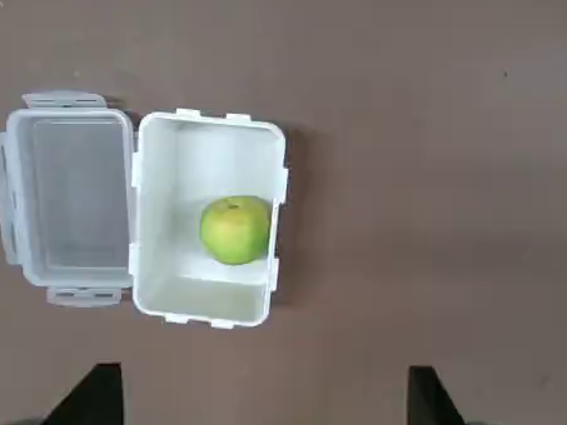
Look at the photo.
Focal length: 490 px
Operator: How wide does the hand have to open to take the green apple near column 235, row 229, in millimetres?
Robot: ~74 mm.
Operator: If I drew a straight line from the white plastic box near column 210, row 299 to the green apple near column 235, row 229, how long would it be, in millimetres?
Robot: ~121 mm.
Operator: Camera-to-white plastic box near column 210, row 299 range, in millimetres?
Robot: ~578 mm.
Operator: So how far away from us is the green apple near column 235, row 229 in this picture, in millimetres?
Robot: ~502 mm.
